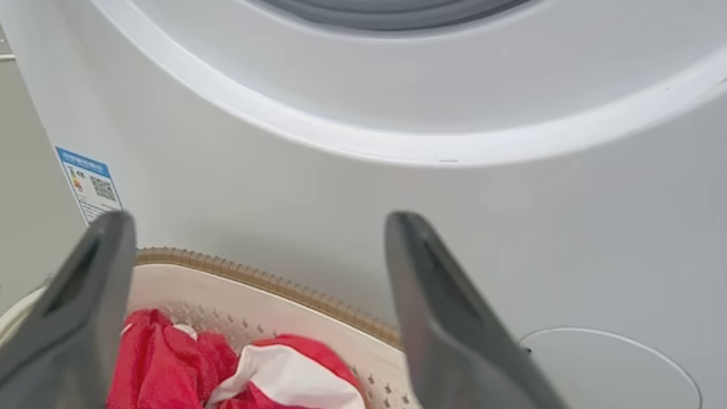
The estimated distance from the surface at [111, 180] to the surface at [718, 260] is 18.3 inches.
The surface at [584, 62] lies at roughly 13.5 inches from the camera.
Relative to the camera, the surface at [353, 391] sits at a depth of 17.4 inches.
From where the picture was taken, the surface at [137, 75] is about 17.9 inches away.
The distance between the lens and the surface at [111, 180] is 22.3 inches.
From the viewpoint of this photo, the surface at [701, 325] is 15.8 inches away.
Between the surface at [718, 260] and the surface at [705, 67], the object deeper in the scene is the surface at [718, 260].
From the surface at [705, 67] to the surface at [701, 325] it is 6.3 inches.
